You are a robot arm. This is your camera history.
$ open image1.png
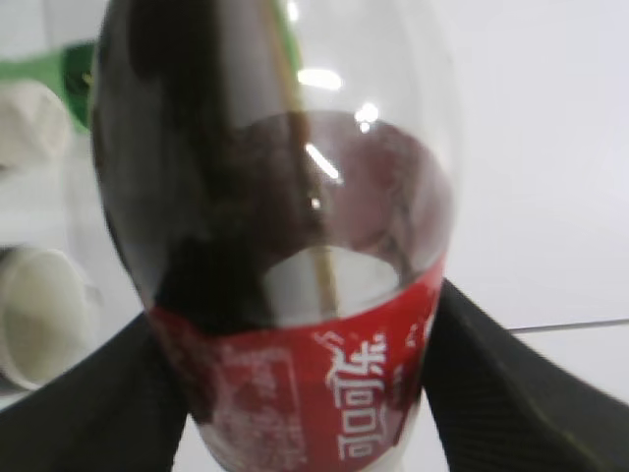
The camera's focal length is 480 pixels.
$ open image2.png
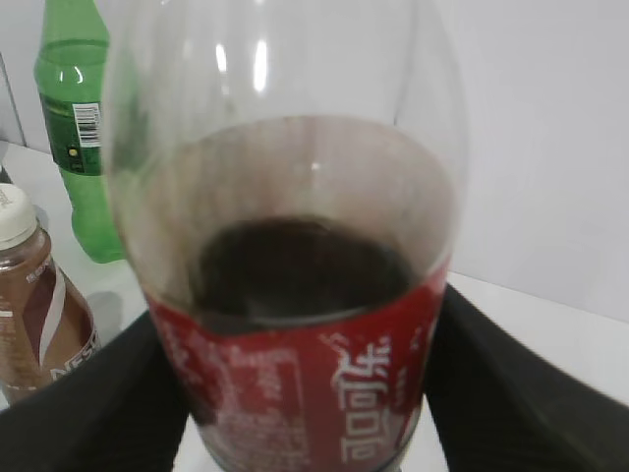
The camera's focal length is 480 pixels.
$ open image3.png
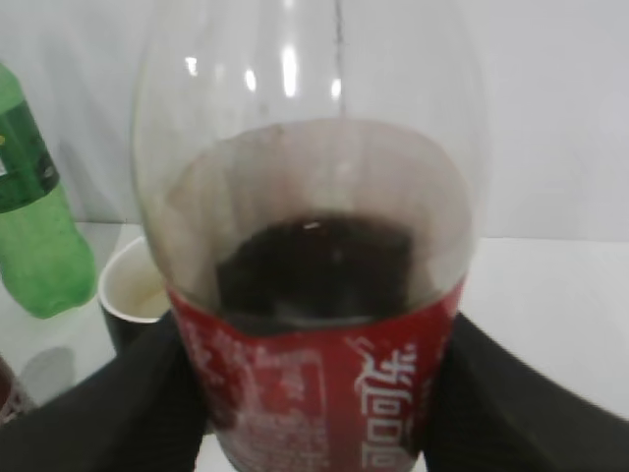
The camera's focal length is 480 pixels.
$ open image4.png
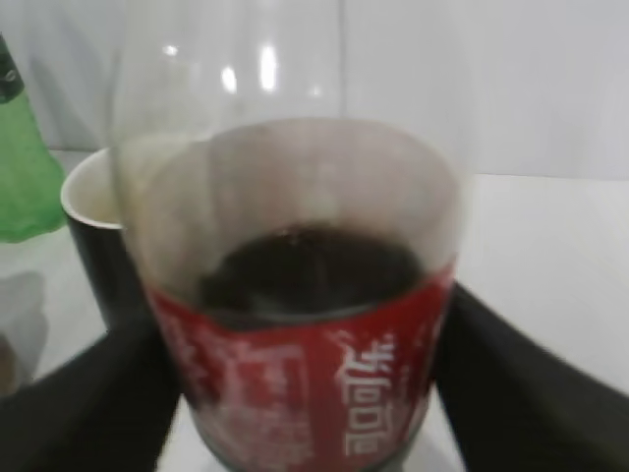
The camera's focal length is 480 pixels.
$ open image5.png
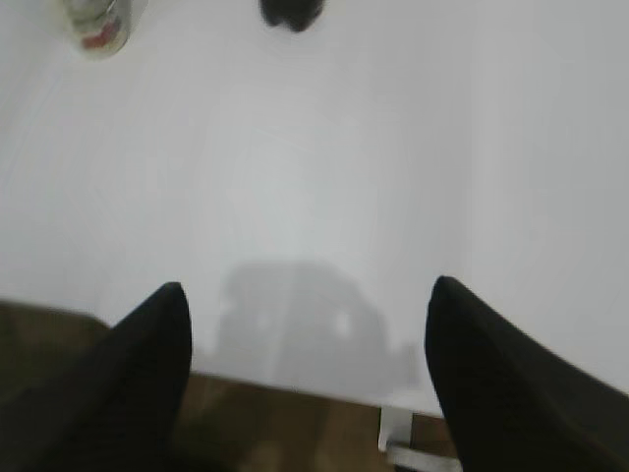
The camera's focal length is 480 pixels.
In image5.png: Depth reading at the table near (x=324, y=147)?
43.8 centimeters

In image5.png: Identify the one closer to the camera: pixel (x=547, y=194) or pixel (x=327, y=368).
Pixel (x=327, y=368)

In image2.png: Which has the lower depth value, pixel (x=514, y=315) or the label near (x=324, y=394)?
The label near (x=324, y=394)

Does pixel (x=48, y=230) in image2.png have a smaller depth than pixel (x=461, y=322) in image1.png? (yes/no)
No

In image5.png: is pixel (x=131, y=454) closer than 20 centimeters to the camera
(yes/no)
Yes

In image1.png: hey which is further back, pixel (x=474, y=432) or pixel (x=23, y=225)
Pixel (x=23, y=225)

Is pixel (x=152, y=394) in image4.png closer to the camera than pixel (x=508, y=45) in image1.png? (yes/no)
Yes

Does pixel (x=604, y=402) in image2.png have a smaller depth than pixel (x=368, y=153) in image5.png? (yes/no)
Yes

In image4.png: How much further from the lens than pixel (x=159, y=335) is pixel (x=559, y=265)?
16.6 centimeters

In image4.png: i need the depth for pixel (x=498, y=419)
7.0 centimeters

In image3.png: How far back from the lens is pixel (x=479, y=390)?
7.4 centimeters

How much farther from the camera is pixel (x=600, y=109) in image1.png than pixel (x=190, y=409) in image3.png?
41.8 centimeters

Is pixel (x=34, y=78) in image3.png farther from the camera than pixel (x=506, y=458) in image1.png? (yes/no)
Yes

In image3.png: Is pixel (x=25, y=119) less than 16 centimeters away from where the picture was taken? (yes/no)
No

